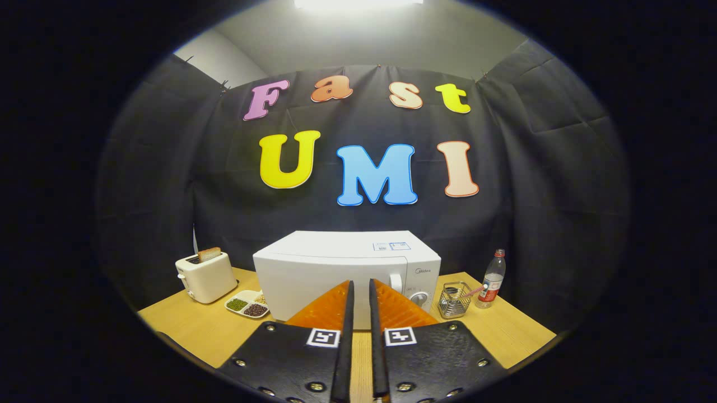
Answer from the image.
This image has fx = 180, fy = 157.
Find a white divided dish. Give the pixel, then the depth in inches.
(247, 304), 16 inches
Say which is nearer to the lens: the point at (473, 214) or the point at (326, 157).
point at (473, 214)
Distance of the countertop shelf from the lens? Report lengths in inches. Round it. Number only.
No countertop shelf in this image.
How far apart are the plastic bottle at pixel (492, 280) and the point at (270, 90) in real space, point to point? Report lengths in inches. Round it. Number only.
58
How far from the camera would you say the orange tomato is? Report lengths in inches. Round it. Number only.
No orange tomato in view.
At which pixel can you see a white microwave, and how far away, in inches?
(330, 280), 13 inches
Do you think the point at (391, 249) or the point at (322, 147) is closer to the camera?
point at (391, 249)
